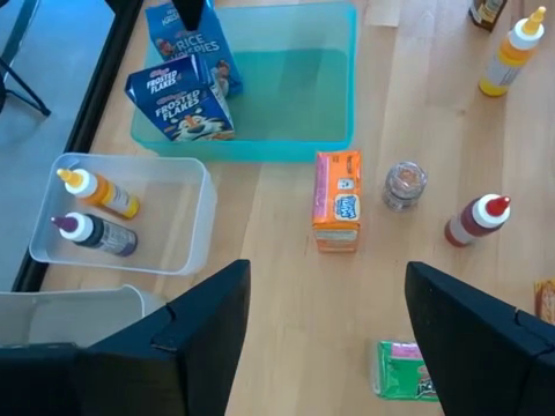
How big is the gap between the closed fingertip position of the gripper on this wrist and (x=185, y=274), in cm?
31.7

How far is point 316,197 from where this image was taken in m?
0.32

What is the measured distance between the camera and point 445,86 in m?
0.46

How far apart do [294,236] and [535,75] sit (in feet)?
1.17

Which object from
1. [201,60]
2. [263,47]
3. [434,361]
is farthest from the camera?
[263,47]

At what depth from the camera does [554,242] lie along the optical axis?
388 millimetres

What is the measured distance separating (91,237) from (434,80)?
17.27 inches

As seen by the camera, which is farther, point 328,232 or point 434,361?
point 328,232

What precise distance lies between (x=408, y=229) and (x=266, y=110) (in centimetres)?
23.4

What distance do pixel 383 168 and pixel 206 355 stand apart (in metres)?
0.41

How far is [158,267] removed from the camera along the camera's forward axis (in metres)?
0.45

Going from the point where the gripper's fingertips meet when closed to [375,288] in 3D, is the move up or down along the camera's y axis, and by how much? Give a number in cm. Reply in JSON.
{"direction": "down", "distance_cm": 6.8}

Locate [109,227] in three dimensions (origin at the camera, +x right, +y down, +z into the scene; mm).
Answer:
(-180, 21, 407)

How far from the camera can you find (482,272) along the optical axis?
39.1 cm

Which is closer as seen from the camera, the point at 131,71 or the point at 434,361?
the point at 434,361

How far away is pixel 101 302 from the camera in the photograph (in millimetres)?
445

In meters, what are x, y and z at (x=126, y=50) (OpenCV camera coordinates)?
(-0.219, -0.230, 0.553)

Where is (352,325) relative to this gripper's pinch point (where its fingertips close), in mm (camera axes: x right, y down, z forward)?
(66, 106, 289)

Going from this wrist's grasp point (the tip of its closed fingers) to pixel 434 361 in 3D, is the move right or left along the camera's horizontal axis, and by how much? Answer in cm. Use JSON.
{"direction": "right", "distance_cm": 2.2}

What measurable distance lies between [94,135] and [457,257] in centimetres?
48.7

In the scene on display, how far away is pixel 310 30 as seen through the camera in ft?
1.57

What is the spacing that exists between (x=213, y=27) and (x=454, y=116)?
298 mm

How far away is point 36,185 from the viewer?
4.935 ft

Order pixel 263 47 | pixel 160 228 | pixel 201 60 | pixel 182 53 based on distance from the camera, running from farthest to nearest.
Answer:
pixel 263 47
pixel 160 228
pixel 182 53
pixel 201 60

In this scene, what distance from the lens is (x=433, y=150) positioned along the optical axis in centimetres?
43.8

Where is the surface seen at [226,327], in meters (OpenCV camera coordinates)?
(-0.011, 0.026, 0.081)

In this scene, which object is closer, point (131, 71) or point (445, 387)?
point (445, 387)
